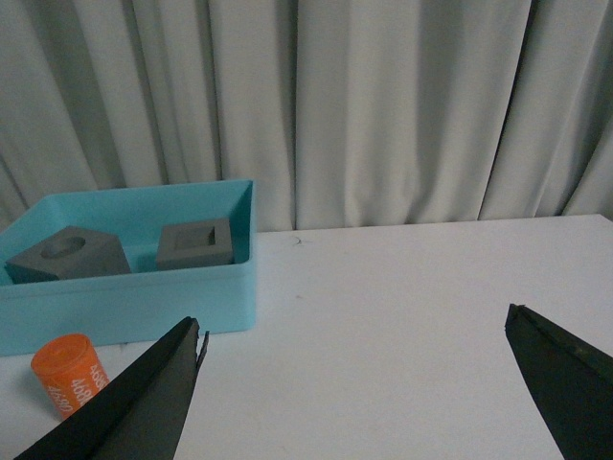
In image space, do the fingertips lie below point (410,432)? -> No.
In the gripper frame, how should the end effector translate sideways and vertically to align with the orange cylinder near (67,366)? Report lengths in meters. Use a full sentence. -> To line the gripper up with the orange cylinder near (67,366) in its own frame, it should move 0.212 meters left and 0.188 meters down.
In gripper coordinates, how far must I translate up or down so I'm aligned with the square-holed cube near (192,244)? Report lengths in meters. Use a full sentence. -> The TCP, moving up or down in the gripper's own frame to center on the square-holed cube near (192,244), needs to go 0.180 meters down.
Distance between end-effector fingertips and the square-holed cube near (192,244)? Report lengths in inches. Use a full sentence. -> The gap from the gripper tips to the square-holed cube near (192,244) is around 16.0 inches.
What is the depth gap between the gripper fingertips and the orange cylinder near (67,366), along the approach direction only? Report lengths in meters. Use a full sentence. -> The forward distance from the fingertips along the tool axis to the orange cylinder near (67,366) is 0.145 meters.
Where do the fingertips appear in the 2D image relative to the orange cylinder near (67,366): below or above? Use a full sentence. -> In the 2D image, the fingertips are above the orange cylinder near (67,366).
